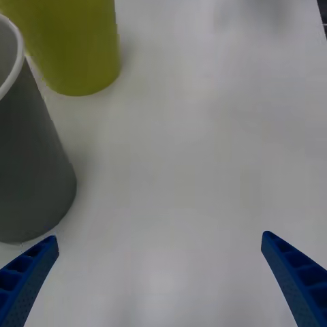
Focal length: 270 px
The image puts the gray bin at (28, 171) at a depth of 10.9 in.
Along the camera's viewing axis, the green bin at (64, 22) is 15.3 in out.
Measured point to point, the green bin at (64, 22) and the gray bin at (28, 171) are 9.5 in apart.
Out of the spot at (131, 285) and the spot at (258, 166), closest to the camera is the spot at (131, 285).
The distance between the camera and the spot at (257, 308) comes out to 12.4 in.
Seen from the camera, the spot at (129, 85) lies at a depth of 20.8 in.
